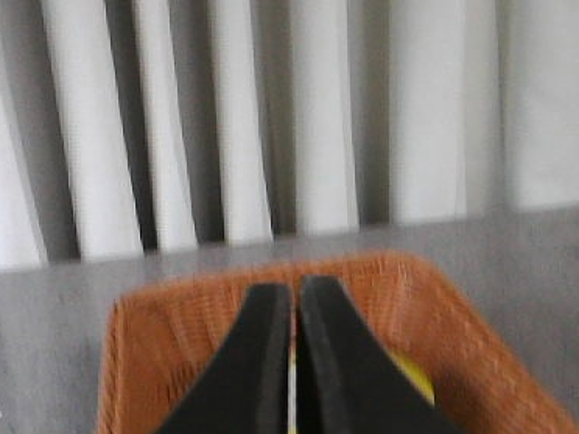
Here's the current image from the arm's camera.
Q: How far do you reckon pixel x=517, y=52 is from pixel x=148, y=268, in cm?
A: 44.3
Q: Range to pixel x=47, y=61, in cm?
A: 75.3
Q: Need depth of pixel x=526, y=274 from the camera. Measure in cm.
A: 70.8
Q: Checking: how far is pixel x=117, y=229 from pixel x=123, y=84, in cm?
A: 15.0
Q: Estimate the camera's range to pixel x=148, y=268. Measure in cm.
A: 76.7
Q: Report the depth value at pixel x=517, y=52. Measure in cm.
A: 79.3
